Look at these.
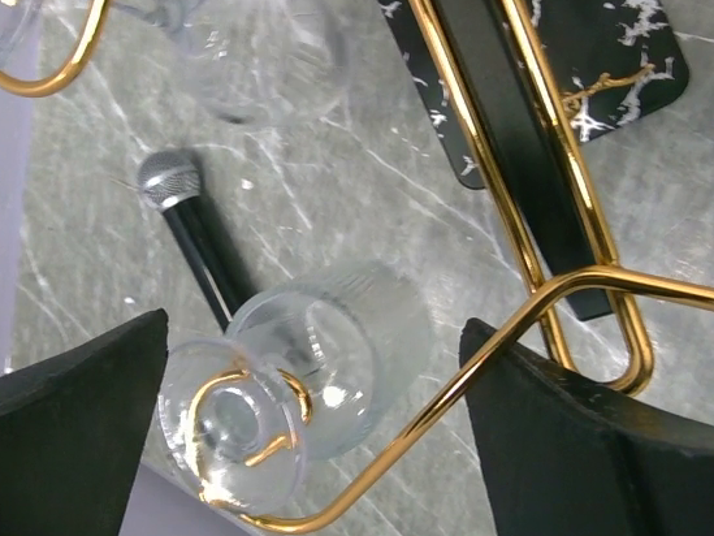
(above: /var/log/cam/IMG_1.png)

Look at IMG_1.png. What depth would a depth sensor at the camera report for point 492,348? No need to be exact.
12 cm

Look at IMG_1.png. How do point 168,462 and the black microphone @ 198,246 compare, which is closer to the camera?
the black microphone @ 198,246

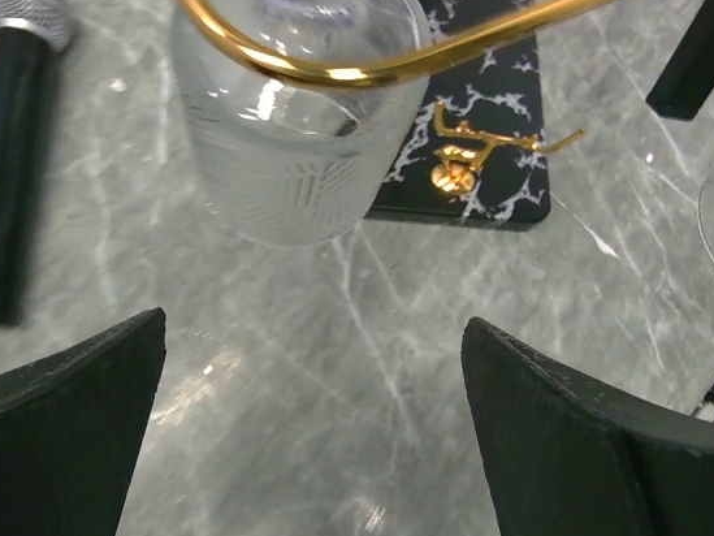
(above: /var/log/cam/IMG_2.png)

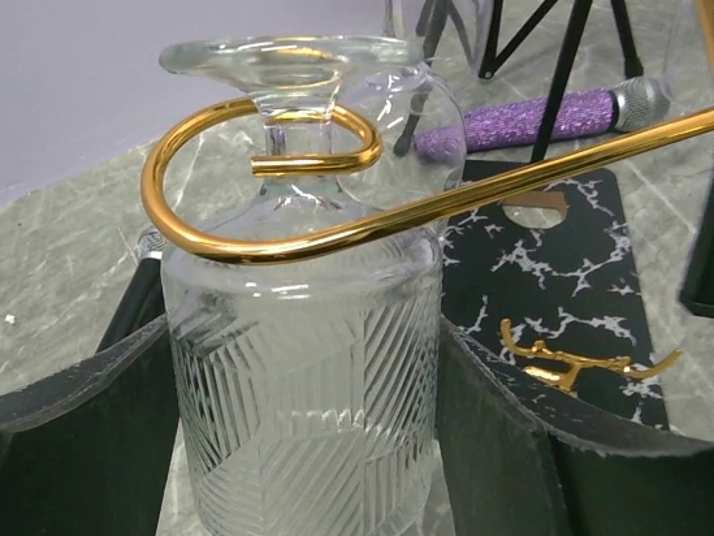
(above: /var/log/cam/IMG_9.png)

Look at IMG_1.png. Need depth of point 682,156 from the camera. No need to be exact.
31 cm

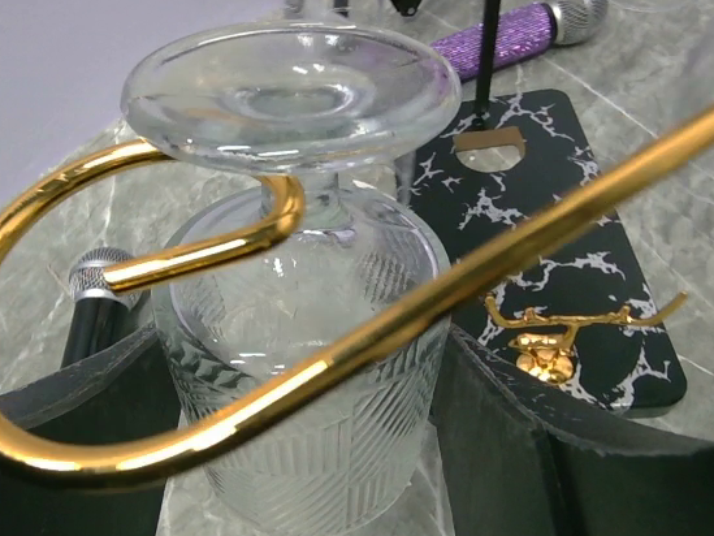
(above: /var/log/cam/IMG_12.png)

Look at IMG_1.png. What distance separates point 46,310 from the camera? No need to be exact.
55 cm

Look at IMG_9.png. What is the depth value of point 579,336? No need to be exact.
34 cm

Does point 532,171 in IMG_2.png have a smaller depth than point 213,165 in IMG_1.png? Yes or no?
yes

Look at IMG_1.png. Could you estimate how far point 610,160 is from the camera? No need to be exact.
33 cm

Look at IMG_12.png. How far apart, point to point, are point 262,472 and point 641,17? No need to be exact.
54 cm

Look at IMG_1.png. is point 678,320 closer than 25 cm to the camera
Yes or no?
no

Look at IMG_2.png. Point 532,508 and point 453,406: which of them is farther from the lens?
point 453,406

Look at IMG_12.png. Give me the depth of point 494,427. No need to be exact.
9 cm

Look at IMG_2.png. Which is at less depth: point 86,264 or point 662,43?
point 86,264

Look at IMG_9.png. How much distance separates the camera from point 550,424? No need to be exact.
8 cm

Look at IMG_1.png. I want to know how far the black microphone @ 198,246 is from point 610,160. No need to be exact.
31 cm

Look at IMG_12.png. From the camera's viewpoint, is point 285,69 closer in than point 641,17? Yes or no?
yes

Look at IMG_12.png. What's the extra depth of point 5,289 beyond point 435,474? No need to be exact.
13 cm

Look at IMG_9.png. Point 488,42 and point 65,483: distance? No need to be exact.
58 cm

